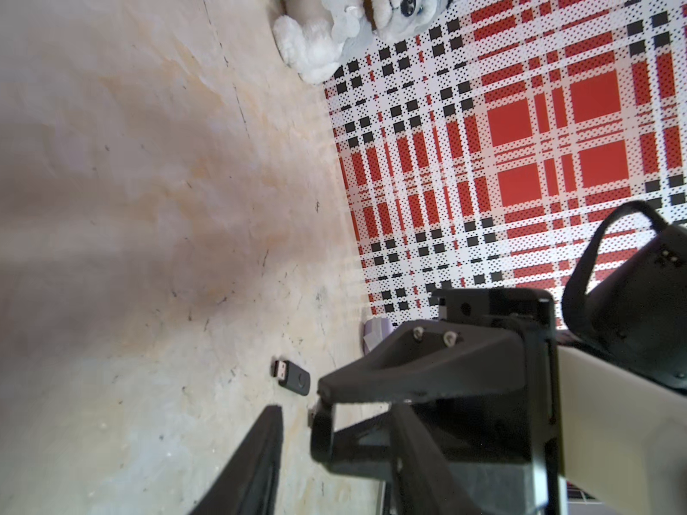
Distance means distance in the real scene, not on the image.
The straight-line distance between point (296,284) and point (509,204) is 51 centimeters.
The offset in depth of point (204,449) relative to point (132,290) is 2 centimeters.
Given point (509,204) and point (664,423), the farther one from the lens is point (509,204).
Point (296,284) and point (179,305) differ in depth, and the closer of them is point (179,305).
